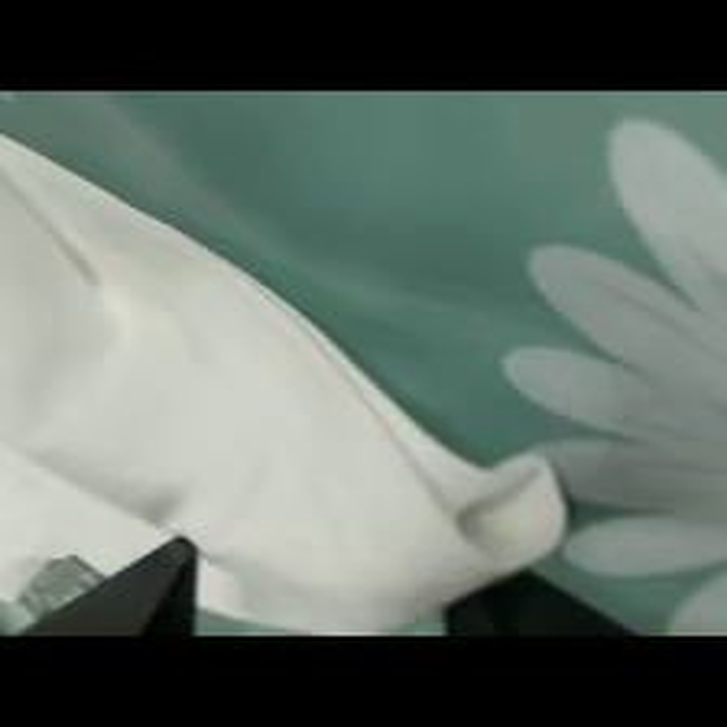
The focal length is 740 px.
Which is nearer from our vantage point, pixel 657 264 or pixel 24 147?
pixel 657 264

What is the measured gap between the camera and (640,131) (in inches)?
4.59

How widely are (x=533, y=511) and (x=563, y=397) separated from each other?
0.090 feet

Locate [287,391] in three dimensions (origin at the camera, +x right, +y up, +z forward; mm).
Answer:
(-7, 3, 179)

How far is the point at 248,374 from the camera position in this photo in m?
0.184

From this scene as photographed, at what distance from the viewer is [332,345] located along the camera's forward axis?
170mm

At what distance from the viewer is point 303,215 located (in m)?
0.159

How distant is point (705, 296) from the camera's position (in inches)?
4.96

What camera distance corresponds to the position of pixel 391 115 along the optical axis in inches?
5.34

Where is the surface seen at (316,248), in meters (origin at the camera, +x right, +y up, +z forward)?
(0.000, 0.034, 0.162)

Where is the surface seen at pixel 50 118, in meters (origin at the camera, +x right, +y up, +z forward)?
(-0.064, 0.069, 0.181)

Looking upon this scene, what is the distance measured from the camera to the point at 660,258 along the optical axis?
126 millimetres

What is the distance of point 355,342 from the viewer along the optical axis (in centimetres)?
16.8

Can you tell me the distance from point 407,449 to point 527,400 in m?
0.029

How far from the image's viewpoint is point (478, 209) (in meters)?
0.138

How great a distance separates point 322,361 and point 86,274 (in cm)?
7.5

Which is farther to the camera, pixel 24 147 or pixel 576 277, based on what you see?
pixel 24 147

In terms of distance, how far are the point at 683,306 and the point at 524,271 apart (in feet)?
0.092
